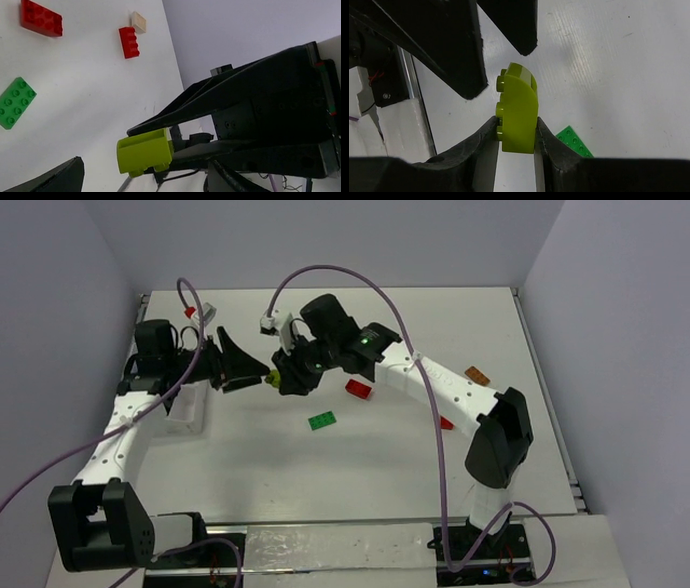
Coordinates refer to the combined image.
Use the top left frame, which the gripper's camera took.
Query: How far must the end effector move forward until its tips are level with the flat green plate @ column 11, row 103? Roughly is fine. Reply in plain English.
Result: For the fingertips to be even with the flat green plate @ column 11, row 103, the arm must advance 15 centimetres.
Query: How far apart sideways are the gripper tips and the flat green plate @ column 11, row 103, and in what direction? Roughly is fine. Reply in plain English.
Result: To line the gripper up with the flat green plate @ column 11, row 103, it needs to move 17 centimetres left.
